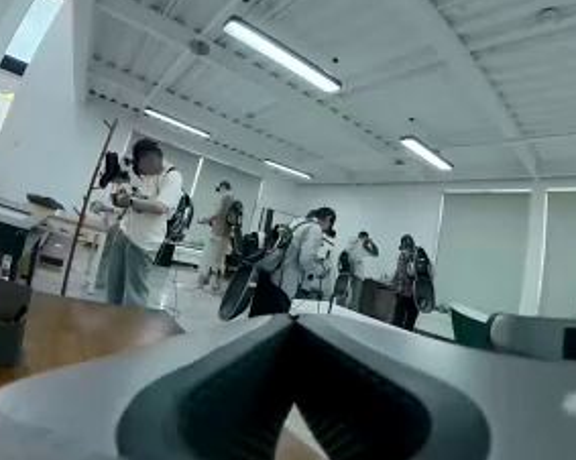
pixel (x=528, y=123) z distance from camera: 273.7 centimeters
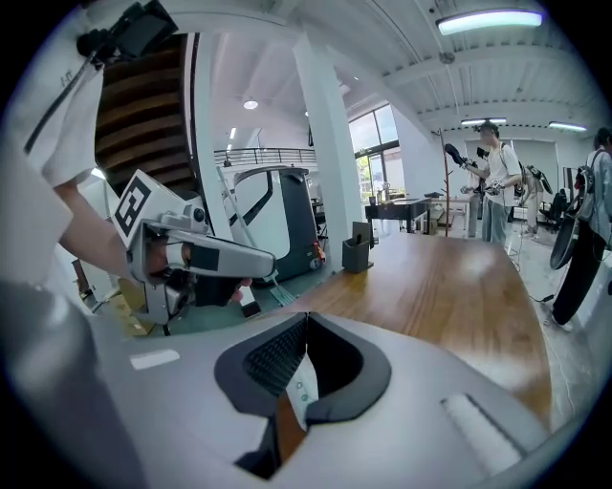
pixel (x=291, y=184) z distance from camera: 120.4 centimeters
